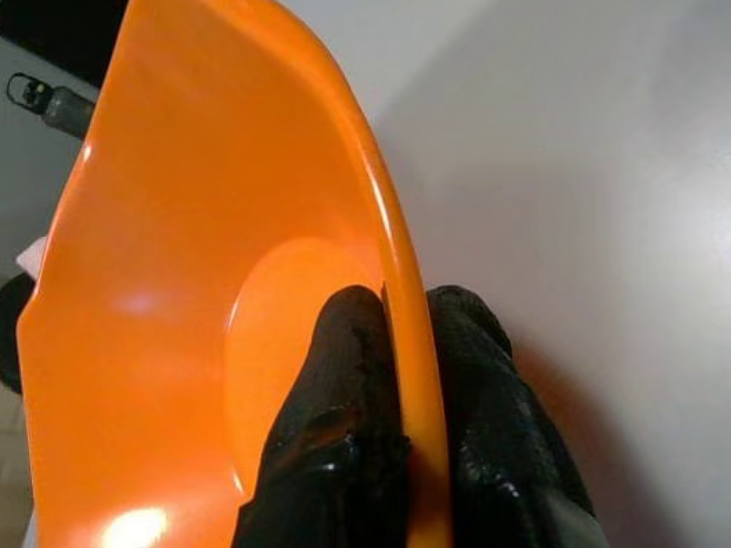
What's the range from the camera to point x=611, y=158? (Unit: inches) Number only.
5.7
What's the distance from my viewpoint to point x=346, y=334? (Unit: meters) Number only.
0.074
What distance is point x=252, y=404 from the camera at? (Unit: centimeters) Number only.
18.4
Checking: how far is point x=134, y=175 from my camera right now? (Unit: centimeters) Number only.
17.7
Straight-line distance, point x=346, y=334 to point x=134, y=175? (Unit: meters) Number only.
0.131
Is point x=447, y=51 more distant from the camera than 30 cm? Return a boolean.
false
